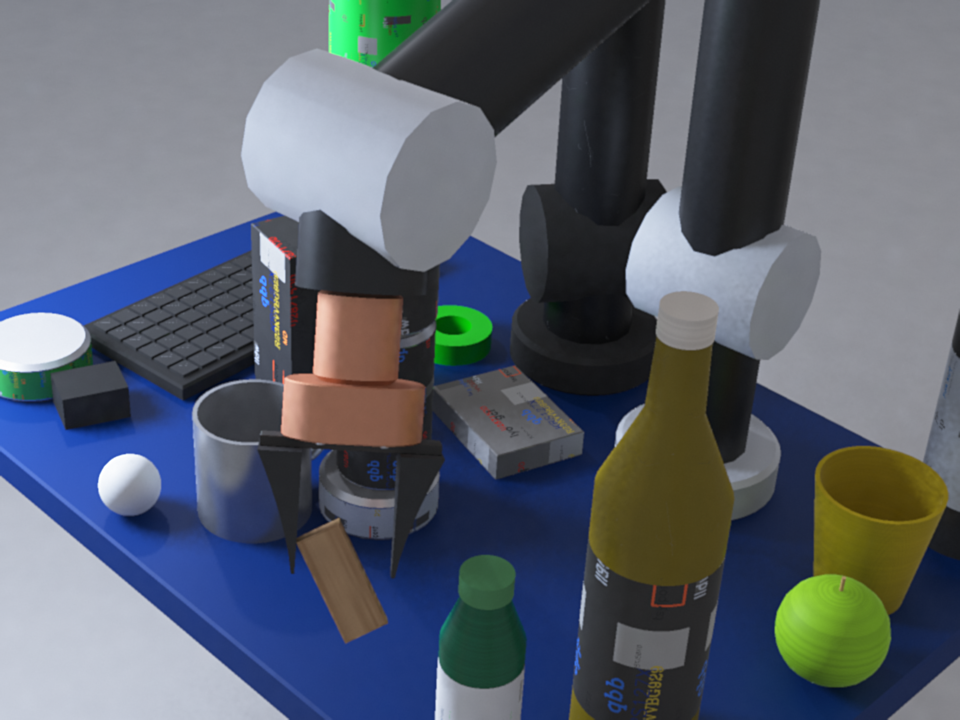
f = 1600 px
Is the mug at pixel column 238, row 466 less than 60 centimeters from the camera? No.
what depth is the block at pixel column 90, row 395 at 121 centimeters.
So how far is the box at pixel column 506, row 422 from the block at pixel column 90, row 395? 31 centimeters.
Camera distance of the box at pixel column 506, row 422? 121 centimeters.
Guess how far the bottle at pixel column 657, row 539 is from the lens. 84 centimeters.
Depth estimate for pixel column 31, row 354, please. 123 centimeters.
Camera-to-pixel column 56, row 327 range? 127 centimeters.
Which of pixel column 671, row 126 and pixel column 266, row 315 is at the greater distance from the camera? Pixel column 671, row 126.
